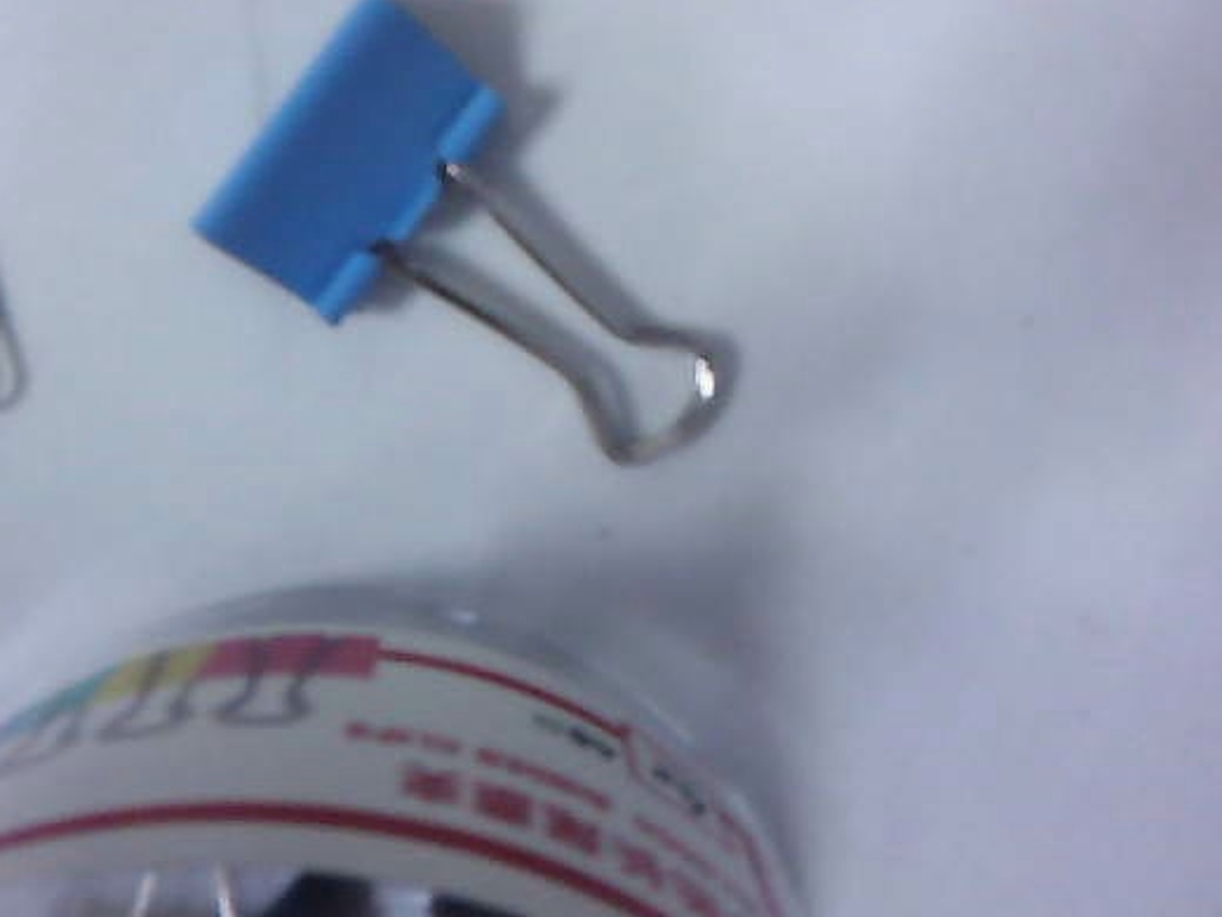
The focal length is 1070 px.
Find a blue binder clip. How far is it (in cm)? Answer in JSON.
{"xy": [384, 121], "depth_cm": 7.0}
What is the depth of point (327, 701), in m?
0.070
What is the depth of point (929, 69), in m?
0.076
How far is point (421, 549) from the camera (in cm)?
8.4
